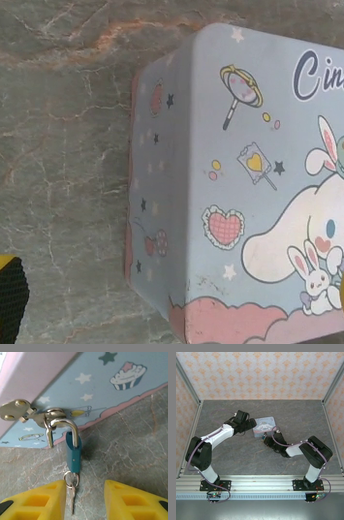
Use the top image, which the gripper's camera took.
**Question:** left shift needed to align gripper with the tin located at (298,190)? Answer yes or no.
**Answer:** no

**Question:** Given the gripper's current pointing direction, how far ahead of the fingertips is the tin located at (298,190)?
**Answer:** 2.5 in

